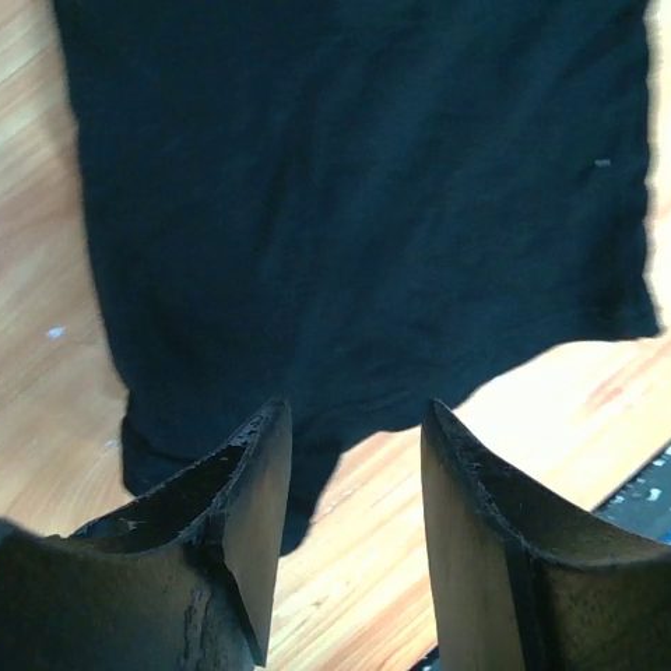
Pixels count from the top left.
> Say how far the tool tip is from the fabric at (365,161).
76 millimetres.
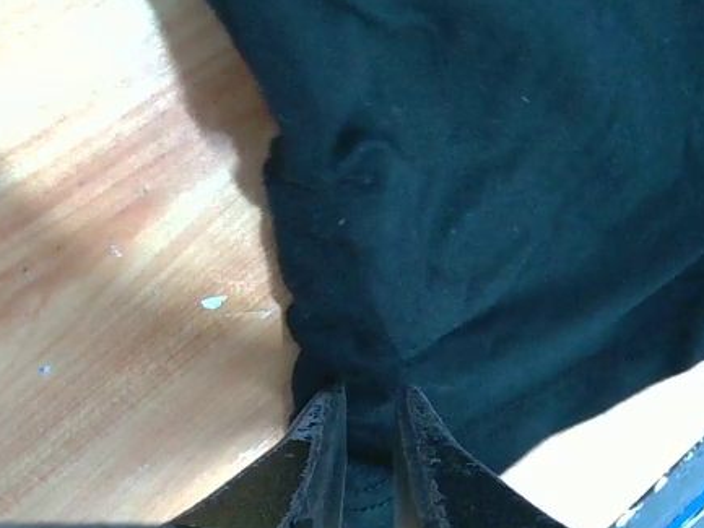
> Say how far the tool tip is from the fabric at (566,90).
74 millimetres.
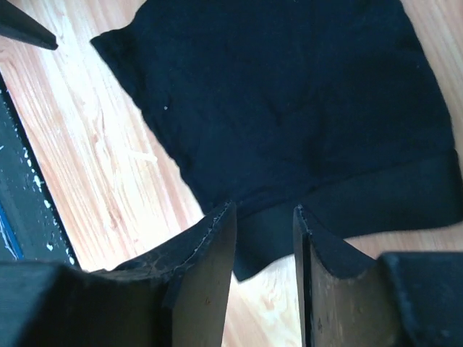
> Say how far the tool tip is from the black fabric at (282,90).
86 millimetres.
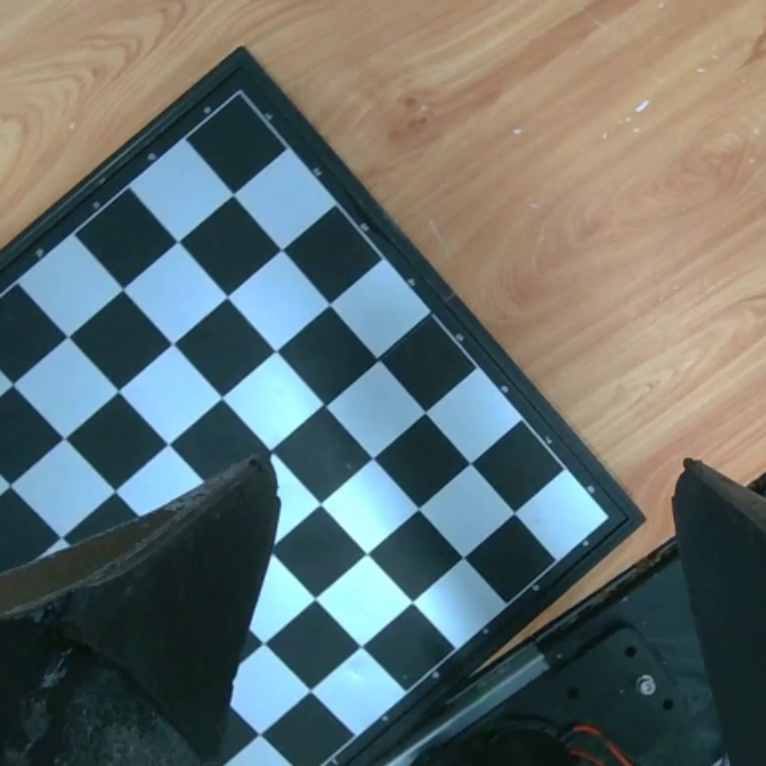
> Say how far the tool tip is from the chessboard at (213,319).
238 millimetres.
